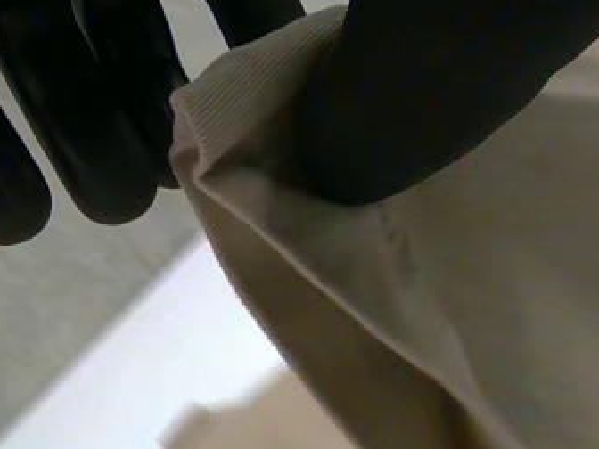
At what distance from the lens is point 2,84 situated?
0.62 m

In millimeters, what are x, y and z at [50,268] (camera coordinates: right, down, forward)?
(-242, 43, 657)

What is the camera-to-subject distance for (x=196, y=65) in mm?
736

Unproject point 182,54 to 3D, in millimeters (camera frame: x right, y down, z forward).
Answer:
(-122, -178, 723)

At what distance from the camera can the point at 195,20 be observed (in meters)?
0.73

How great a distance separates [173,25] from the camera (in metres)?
0.71

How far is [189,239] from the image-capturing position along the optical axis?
2.431 ft

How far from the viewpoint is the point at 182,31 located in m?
0.72

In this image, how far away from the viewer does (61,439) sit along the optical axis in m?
0.57

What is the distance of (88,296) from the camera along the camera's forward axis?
0.68 m

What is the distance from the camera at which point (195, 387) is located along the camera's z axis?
51.0 cm
